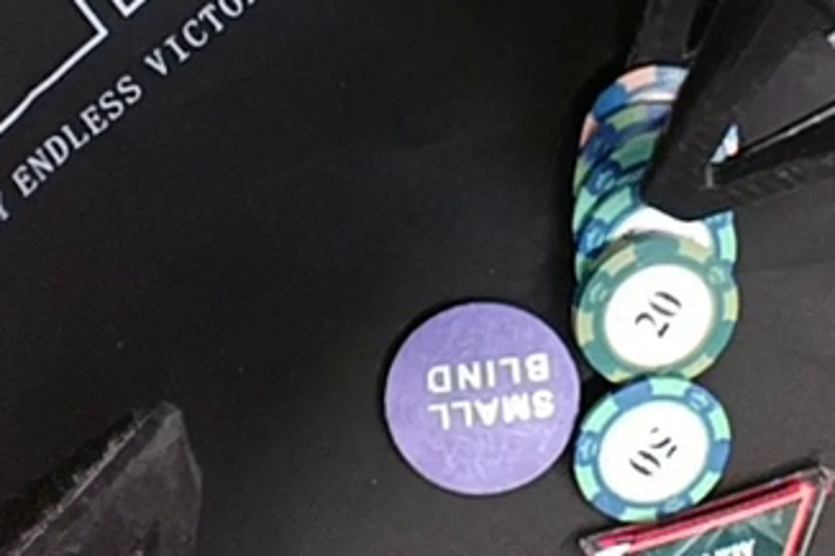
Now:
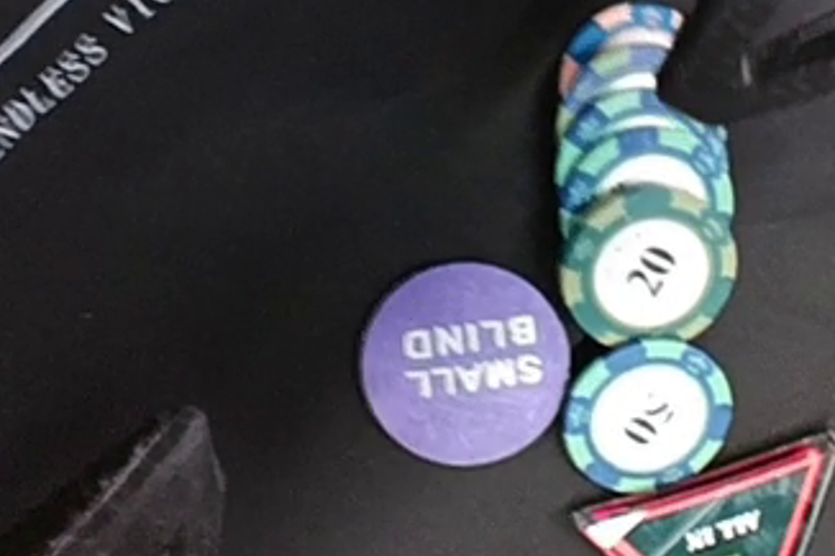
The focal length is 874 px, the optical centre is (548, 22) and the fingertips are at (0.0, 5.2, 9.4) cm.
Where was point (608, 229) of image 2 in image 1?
[619, 273]
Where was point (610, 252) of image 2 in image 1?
[621, 295]
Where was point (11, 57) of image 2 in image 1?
[46, 93]
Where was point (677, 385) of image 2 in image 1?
[680, 421]
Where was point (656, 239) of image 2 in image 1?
[664, 284]
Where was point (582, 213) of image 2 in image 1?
[595, 258]
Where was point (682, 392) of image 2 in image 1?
[684, 427]
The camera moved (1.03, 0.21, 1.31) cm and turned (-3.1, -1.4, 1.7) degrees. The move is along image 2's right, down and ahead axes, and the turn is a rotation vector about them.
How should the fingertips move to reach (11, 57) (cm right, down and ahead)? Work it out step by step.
Same point in image 1: (46, 93)
Lens distortion: too large to triangulate
Estimated depth: about 18.2 cm
Right of the camera: about -12.8 cm
Down from the camera: about 0.8 cm
From the fingertips = (right, down, depth) - fingertips = (-12.8, 0.8, 18.2) - (0.0, 5.2, 9.4) = (-12.8, -4.4, 8.8) cm
Is that point where the fingertips would close? no
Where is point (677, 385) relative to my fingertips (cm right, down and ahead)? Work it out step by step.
Same point in image 1: (680, 421)
Lens distortion: too large to triangulate
Estimated depth: about 18.7 cm
Right of the camera: about 3.0 cm
Down from the camera: about 8.3 cm
From the fingertips = (right, down, depth) - fingertips = (3.0, 8.3, 18.7) - (0.0, 5.2, 9.4) = (3.0, 3.1, 9.3) cm
Is that point where the fingertips would close? no
